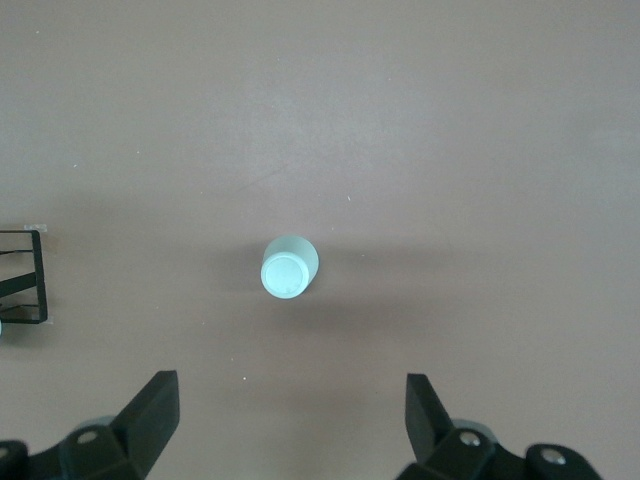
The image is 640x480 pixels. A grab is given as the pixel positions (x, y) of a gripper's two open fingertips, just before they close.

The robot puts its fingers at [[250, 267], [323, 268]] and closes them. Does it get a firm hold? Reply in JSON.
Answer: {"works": true}

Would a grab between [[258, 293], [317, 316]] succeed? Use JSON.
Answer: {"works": false, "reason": "slips"}

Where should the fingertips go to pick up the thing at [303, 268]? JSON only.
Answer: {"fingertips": [[259, 255], [318, 280]]}

